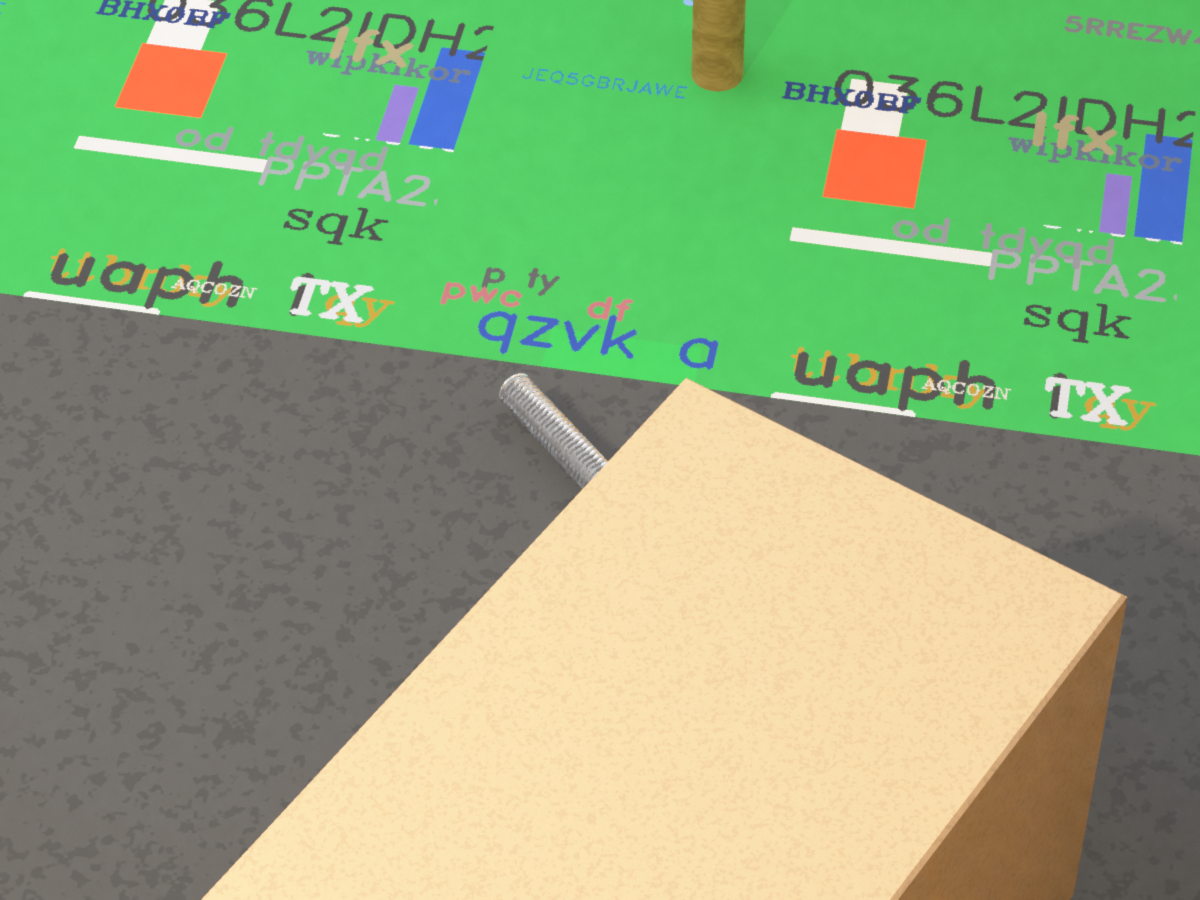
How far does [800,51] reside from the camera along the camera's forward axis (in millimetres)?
1753

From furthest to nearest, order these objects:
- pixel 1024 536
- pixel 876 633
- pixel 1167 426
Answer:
pixel 1167 426, pixel 1024 536, pixel 876 633

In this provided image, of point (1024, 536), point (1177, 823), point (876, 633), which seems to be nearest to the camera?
point (876, 633)

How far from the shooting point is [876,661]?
0.530 metres

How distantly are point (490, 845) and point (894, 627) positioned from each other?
7.9 cm

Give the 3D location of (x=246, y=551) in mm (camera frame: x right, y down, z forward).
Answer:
(-72, 21, 663)

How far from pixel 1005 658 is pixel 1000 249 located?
44.74 inches

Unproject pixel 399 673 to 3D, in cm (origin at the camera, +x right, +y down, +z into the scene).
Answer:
(-4.0, 4.4, 64.2)

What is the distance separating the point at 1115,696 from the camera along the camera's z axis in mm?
637

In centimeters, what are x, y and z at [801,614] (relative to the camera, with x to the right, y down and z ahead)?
(3.3, 2.7, 53.6)

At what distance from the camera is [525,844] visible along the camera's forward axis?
0.506 meters

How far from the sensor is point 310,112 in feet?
5.651

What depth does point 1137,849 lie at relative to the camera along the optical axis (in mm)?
612

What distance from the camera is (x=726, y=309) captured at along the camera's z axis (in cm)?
162.2

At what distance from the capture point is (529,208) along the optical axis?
65.82 inches

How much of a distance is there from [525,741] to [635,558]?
0.042 m

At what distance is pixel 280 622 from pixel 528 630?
0.418ft

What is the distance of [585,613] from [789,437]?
2.08 inches

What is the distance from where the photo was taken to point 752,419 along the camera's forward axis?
1.856 feet

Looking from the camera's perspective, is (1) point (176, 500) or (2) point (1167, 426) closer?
(1) point (176, 500)

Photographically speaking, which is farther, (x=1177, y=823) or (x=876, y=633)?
(x=1177, y=823)

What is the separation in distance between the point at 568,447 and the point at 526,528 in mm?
19
